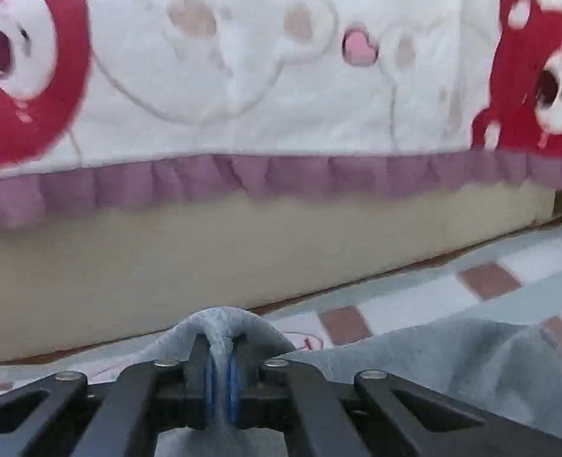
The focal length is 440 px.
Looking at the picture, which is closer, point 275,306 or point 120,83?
point 120,83

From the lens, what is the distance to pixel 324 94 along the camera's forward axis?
0.408 meters

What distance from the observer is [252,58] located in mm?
386

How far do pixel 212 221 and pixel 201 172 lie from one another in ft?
0.176

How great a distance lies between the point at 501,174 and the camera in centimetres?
51.3

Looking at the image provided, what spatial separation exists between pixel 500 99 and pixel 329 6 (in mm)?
243

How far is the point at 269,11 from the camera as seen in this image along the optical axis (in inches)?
14.64

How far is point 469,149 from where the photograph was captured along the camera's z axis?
1.588ft

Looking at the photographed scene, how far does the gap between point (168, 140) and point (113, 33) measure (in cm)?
11.3

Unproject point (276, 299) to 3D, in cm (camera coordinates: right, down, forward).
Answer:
(-0.4, 8.0, 50.0)

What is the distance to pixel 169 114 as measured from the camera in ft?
1.280

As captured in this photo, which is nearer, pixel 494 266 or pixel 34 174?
pixel 34 174

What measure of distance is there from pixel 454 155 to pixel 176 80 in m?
0.309

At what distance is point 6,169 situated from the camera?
0.336 m

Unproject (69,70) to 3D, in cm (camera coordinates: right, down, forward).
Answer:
(-18.5, -14.4, 34.9)

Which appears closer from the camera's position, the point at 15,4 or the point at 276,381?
the point at 276,381

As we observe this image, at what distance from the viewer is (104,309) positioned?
17.75 inches
